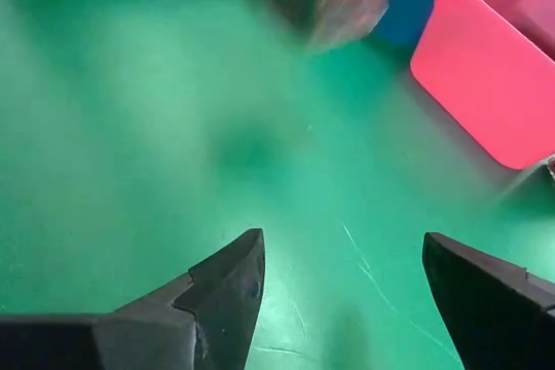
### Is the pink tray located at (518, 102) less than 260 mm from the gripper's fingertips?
yep

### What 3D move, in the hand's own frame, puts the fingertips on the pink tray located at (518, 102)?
105 mm right, then 33 mm up, then 102 mm forward

